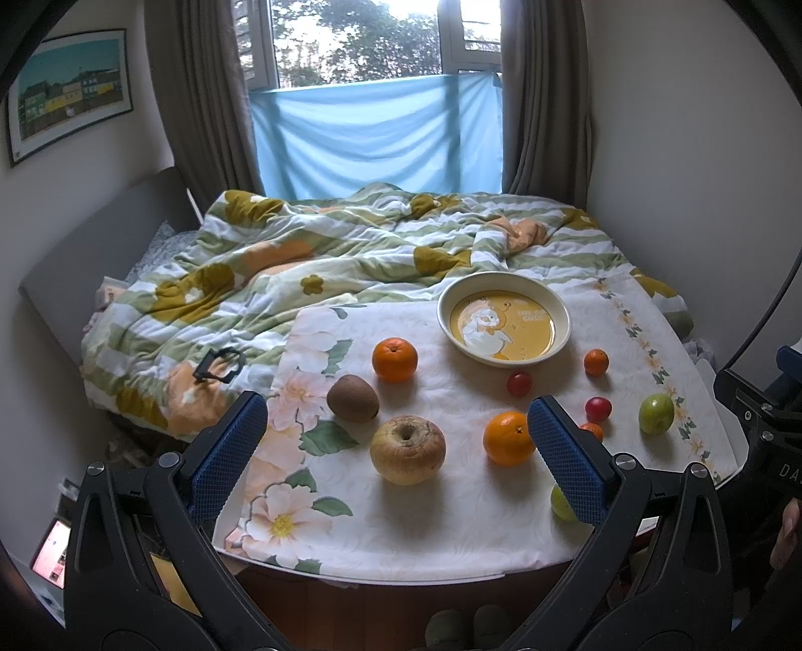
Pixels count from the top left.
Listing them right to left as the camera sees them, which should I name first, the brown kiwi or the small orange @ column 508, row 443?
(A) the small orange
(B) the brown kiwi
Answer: (A)
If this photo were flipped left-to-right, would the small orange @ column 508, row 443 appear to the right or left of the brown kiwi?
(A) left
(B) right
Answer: (A)
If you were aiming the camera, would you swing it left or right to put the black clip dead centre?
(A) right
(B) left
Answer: (B)
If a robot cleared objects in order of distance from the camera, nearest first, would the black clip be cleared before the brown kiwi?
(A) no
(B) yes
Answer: (A)
